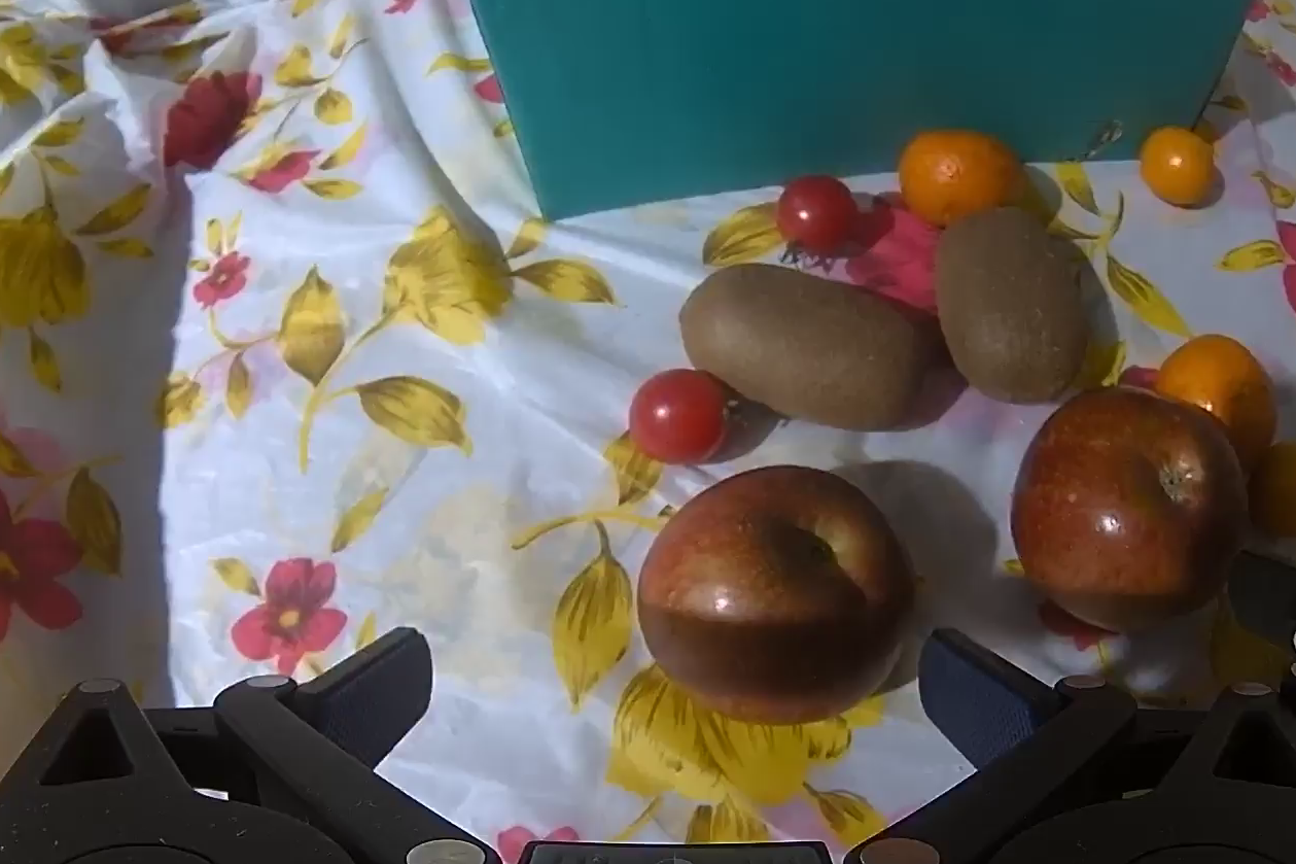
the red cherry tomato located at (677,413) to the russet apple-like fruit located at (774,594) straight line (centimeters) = 7.1
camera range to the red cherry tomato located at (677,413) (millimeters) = 215
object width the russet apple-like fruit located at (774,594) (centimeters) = 6.2
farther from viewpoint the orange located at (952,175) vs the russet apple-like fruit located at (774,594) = orange
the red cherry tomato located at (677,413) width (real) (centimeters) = 2.7
